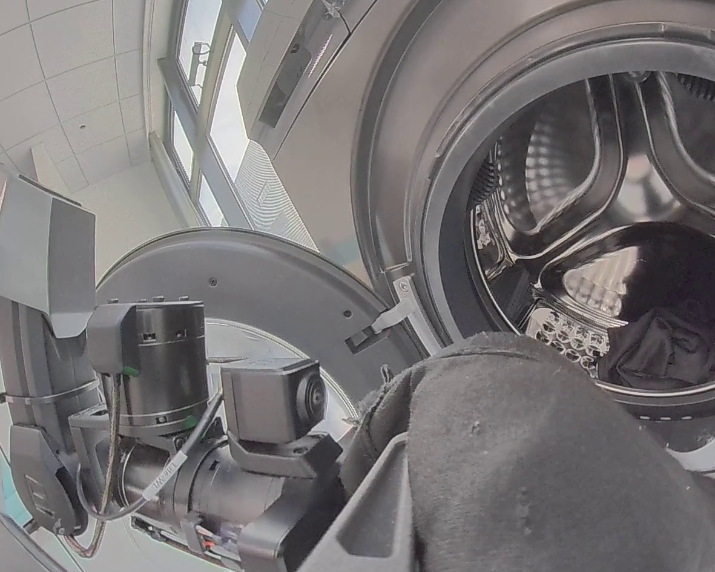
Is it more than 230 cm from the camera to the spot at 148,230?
yes
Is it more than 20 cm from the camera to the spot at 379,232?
yes
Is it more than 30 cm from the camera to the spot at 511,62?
no
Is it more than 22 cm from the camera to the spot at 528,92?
no
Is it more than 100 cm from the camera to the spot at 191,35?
yes
